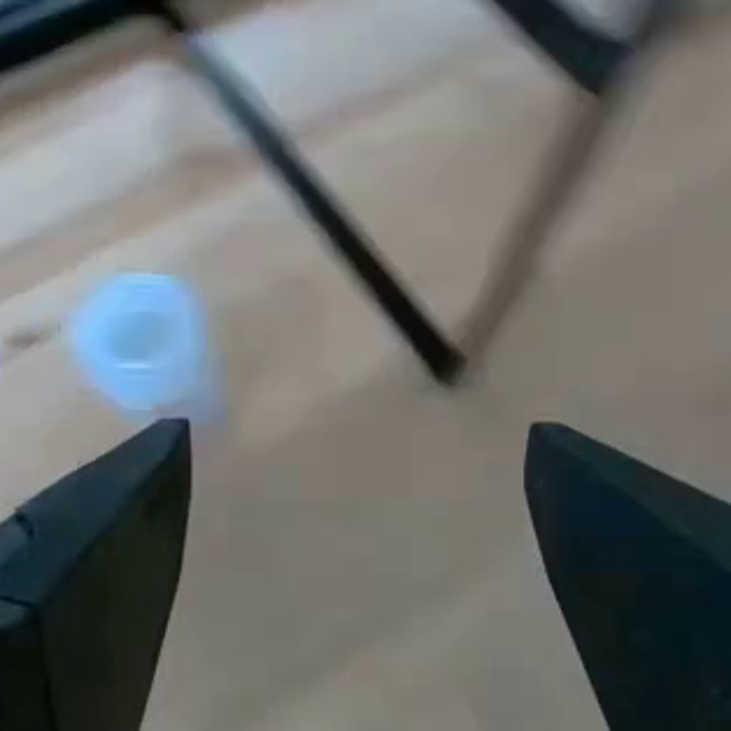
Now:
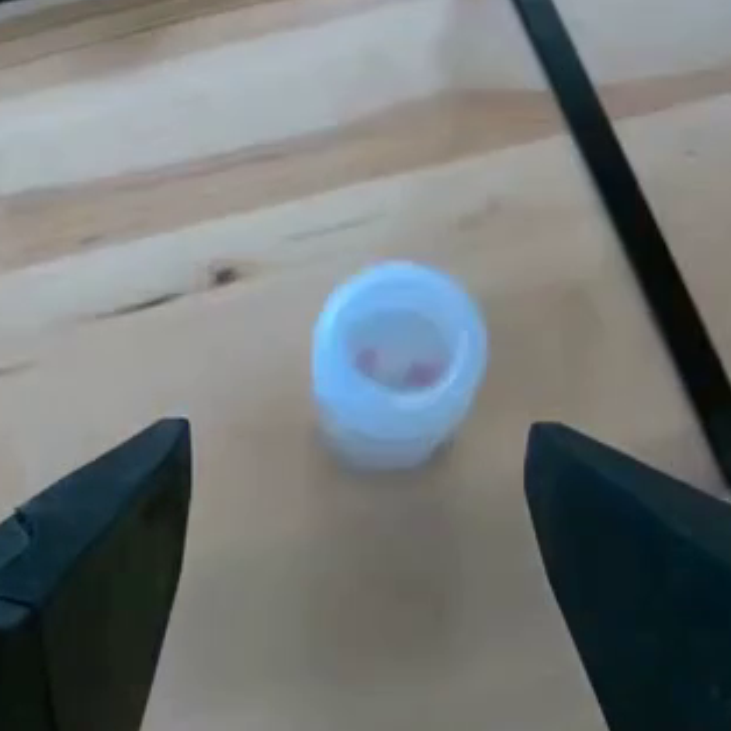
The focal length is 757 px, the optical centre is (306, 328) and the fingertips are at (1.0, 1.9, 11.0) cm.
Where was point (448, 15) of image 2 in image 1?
[159, 102]
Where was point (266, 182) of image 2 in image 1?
[41, 261]
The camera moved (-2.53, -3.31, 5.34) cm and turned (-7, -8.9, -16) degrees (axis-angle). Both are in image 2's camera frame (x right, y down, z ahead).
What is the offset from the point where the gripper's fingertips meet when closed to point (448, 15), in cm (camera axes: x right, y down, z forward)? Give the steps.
Same point in image 1: (159, 102)
Lens distortion: small
Without the rotation = (159, 102) rotated by (7, 8.9, 16) degrees = (356, -16)
Shift in x = 356 - 448 = -92 px
Pixels from centre = 356 - 306 = 50 px
Depth = (focal length * move right - pixels from centre * move ahead) / shift = (757 * (-2.53) - 50 * 5.34) / (-92) = (-1915.21 - 267) / (-92) = -2182.21 / (-92) = 23.7 cm
Right of the camera = (x - centre x) * depth / focal length = (448 - 306) * 23.7 / 757 = 4.4 cm
Down from the camera = (y - centre y) * depth / focal length = (15 - 328) * 23.7 / 757 = -9.8 cm
Offset = (right, down, depth) - fingertips = (4.4, -9.8, 23.7) - (1.0, 1.9, 11.0) = (3.4, -11.7, 12.7) cm
If I closed now, would that point be between the fingertips? no
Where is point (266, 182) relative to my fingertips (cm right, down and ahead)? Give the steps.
Same point in image 1: (41, 261)
Lens distortion: small
Without the rotation = (41, 261) rotated by (7, 8.9, 16) degrees = (202, 118)
Shift in x = 202 - 266 = -64 px
Pixels from centre = 202 - 306 = -104 px
Depth = (focal length * move right - pixels from centre * move ahead) / shift = (757 * (-2.53) - (-104) * 5.34) / (-64) = (-1915.21 - (-555.36)) / (-64) = -1359.85 / (-64) = 21.2 cm
Right of the camera = (x - centre x) * depth / focal length = (266 - 306) * 21.2 / 757 = -1.1 cm
Down from the camera = (y - centre y) * depth / focal length = (182 - 328) * 21.2 / 757 = -4.1 cm
Offset = (right, down, depth) - fingertips = (-1.1, -4.1, 21.2) - (1.0, 1.9, 11.0) = (-2.1, -6.0, 10.2) cm
If I closed now, would that point be between the fingertips? no
